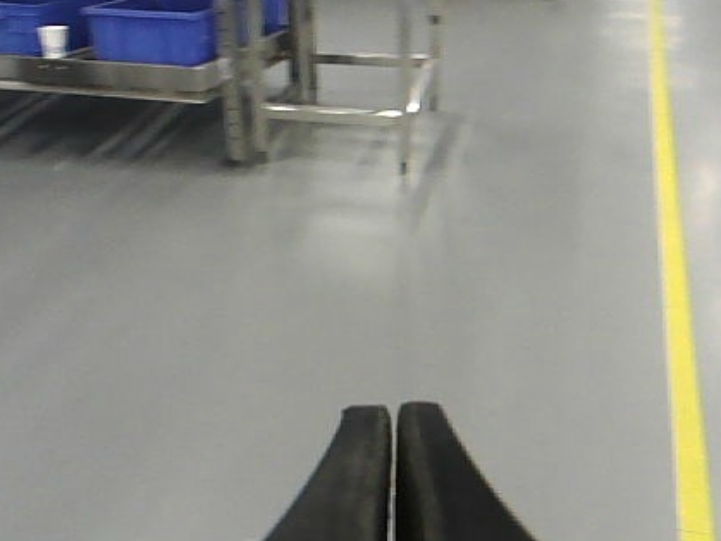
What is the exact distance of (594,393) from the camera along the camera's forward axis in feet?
5.626

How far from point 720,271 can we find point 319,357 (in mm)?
1039

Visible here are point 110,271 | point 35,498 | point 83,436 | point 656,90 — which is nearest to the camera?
point 35,498

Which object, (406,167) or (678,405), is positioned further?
(406,167)

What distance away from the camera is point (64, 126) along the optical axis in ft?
10.069

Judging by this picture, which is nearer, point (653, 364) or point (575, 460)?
point (575, 460)

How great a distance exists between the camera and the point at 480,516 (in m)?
0.087

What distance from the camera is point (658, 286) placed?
6.731 feet

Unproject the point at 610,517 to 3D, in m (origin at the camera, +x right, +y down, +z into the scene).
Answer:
(0.422, 0.418, 1.439)

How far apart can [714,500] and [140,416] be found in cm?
108.0

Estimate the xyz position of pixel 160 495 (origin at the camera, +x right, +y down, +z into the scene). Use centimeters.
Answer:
(-35.0, 39.5, 152.2)

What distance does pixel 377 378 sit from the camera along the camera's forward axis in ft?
5.838

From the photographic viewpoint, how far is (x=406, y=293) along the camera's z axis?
6.731 feet

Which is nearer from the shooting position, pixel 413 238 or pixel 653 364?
pixel 653 364

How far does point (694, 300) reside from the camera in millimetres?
1997

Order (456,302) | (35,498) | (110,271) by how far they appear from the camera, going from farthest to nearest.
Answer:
1. (110,271)
2. (456,302)
3. (35,498)

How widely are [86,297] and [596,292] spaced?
48.45 inches

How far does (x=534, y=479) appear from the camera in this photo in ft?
4.979

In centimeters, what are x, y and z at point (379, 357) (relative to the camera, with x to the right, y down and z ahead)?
(4.1, 18.9, 184.2)

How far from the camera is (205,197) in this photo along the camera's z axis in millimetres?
2542

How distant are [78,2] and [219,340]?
4.648 ft

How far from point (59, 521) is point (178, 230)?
40.76 inches

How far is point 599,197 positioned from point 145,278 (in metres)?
1.302
